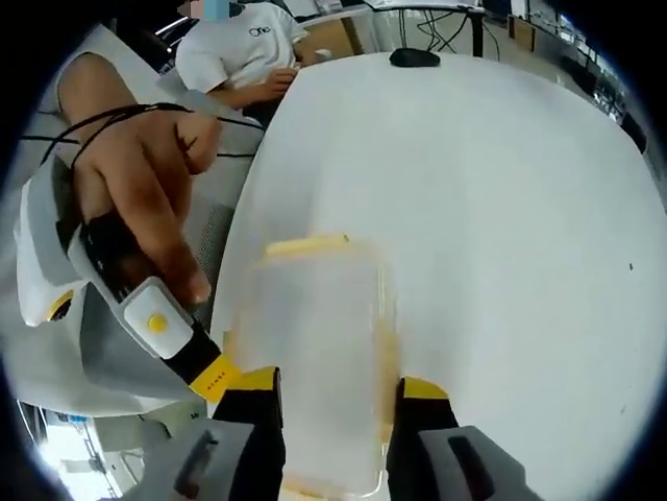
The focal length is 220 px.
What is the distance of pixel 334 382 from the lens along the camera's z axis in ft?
0.582

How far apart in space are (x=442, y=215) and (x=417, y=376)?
0.147 meters

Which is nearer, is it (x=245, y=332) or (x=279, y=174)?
(x=245, y=332)

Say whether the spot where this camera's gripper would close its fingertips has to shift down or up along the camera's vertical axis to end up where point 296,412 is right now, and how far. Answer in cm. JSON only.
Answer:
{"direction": "down", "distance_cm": 8.6}

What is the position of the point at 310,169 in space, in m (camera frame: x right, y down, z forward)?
(-0.031, -0.120, 0.251)

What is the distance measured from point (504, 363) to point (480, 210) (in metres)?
0.146

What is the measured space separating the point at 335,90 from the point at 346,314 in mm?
371

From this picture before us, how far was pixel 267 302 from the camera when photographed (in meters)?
0.219

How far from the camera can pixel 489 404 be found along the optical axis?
128 mm

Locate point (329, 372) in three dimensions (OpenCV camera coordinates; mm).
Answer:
(-5, 94, 181)

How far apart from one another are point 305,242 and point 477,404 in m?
0.229

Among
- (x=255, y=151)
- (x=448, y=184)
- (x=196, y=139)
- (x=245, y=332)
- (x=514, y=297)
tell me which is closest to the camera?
(x=196, y=139)

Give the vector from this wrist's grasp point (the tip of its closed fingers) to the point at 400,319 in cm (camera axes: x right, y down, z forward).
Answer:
(4.4, -1.1, 4.8)

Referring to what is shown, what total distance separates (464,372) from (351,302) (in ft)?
0.391

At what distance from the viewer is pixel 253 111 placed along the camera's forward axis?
52.1 cm

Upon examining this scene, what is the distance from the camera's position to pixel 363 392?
0.167 meters

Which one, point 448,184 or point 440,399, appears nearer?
point 440,399

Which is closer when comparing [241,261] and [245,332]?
[245,332]

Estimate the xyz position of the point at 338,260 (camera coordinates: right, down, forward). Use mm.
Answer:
(3, -6, 208)

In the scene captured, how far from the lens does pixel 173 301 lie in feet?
0.233

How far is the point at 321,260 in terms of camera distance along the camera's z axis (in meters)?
0.213

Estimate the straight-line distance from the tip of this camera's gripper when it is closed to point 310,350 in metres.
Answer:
0.076

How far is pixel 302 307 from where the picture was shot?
206 mm

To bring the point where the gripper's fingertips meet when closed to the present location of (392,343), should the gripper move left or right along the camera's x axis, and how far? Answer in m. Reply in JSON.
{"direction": "right", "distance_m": 0.037}

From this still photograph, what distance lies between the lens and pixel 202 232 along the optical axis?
27.1cm

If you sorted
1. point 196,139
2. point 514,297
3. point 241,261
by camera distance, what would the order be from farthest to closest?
1. point 241,261
2. point 514,297
3. point 196,139

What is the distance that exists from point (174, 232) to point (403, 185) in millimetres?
205
